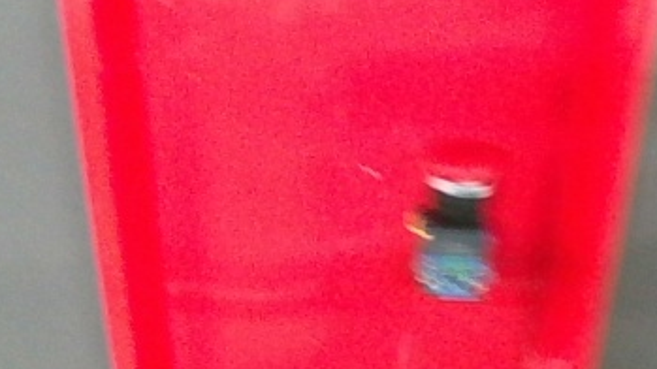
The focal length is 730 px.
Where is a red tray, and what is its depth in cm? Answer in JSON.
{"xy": [277, 70], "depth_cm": 36.0}
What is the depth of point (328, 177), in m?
0.383
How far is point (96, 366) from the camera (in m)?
0.443
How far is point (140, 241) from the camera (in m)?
0.394
